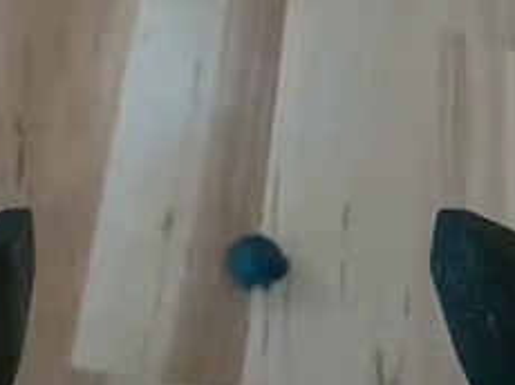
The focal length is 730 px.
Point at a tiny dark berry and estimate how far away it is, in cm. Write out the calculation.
Position in the image: (256, 260)
Opposite edges: (235, 241), (276, 282)
Size in the image = √((276 − 235)² + (282 − 241)²) = 58 px
True size ≈ 1.5 cm
Distance = focal length × true size ÷ size in the image = 730 × 1.5 ÷ 58 = 18.9 cm
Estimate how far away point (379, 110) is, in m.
0.21
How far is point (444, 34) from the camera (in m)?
0.22
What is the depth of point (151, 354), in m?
0.19
